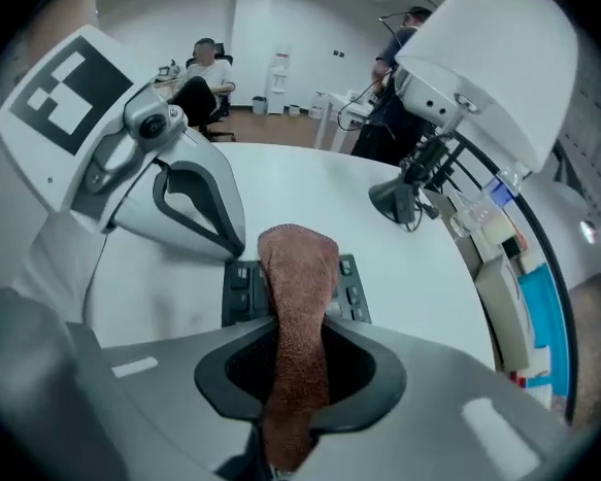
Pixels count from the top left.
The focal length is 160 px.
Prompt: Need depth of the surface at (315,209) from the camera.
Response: 8.4 in.

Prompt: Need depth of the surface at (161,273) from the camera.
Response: 5.1 in.

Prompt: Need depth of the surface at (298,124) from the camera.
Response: 87.0 in.

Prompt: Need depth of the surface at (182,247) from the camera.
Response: 4.0 in.

